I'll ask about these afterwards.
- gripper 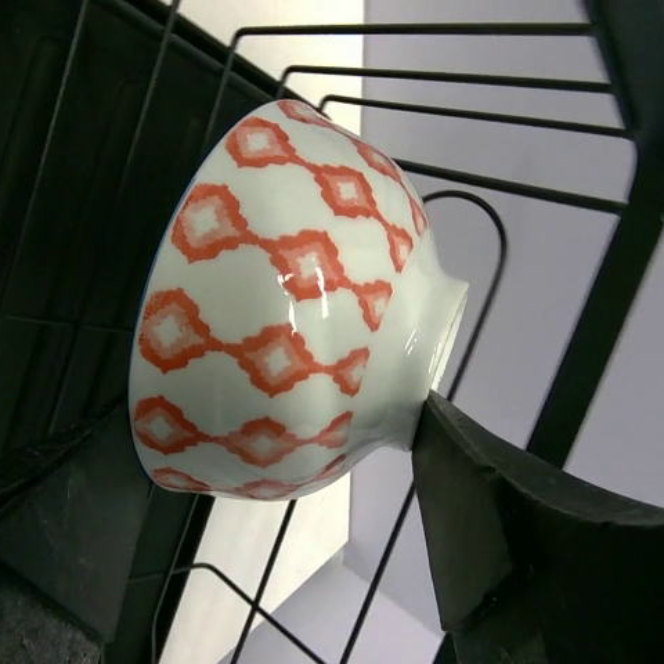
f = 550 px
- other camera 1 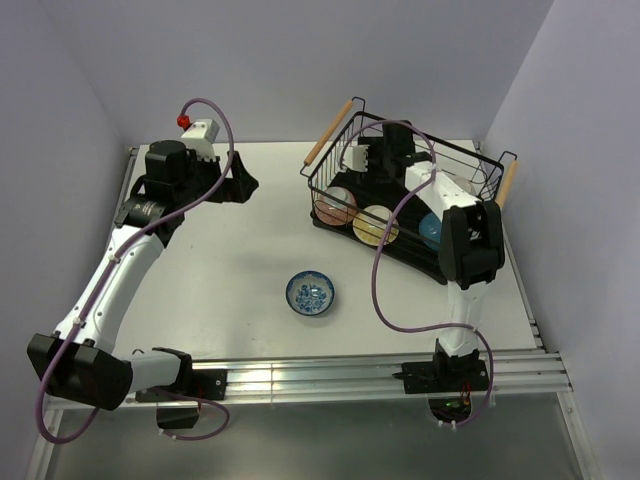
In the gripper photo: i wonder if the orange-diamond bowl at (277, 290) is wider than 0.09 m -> Nope.
